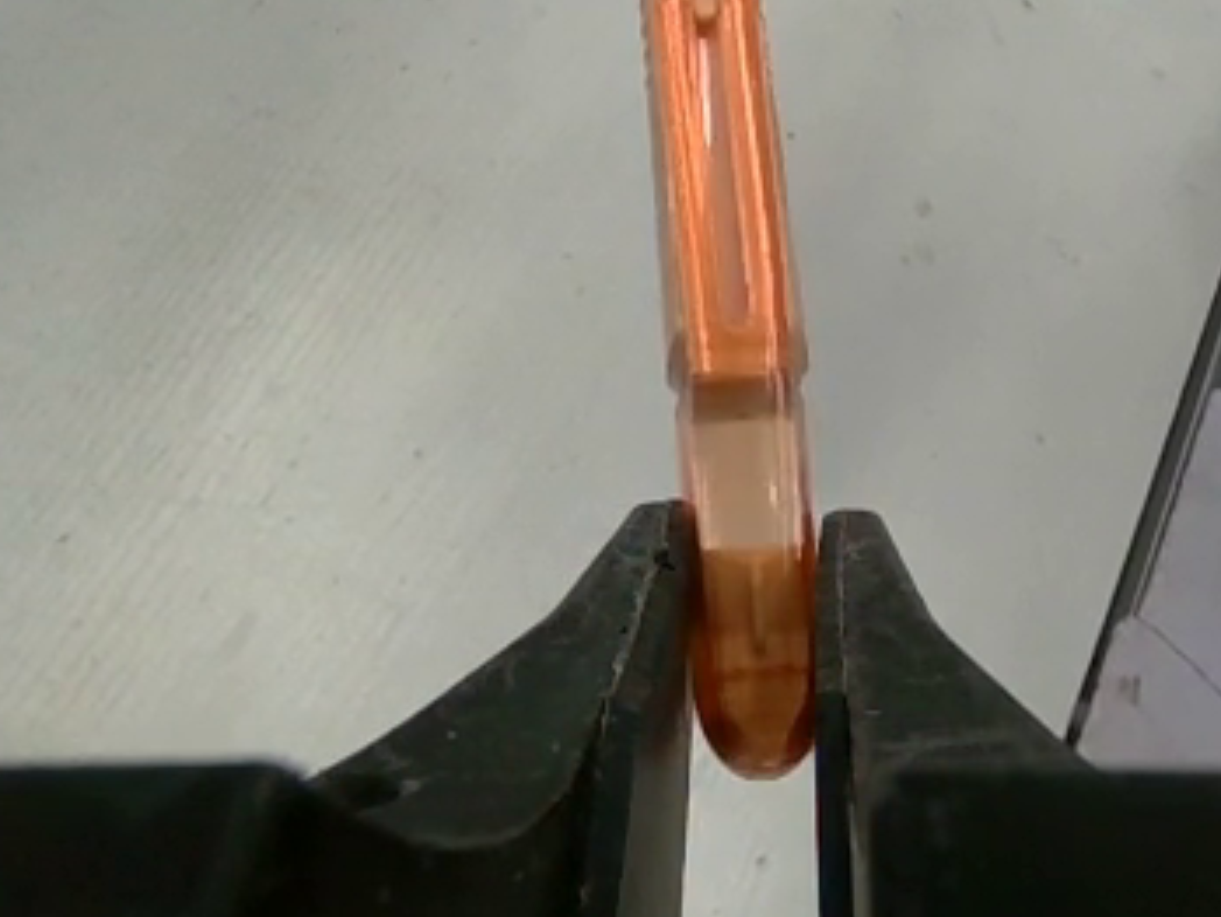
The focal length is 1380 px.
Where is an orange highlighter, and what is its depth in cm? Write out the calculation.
Location: (715, 138)
Edge pixels: (664, 267), (790, 257)
Size in pixels = √((790 - 664)² + (267 - 257)²) = 126 px
Actual size ≈ 1.3 cm
Distance from the camera = focal length × actual size / size in pixels = 1380 × 1.3 / 126 = 14.2 cm
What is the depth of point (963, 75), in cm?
46.3
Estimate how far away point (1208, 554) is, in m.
0.438
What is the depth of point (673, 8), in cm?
14.4
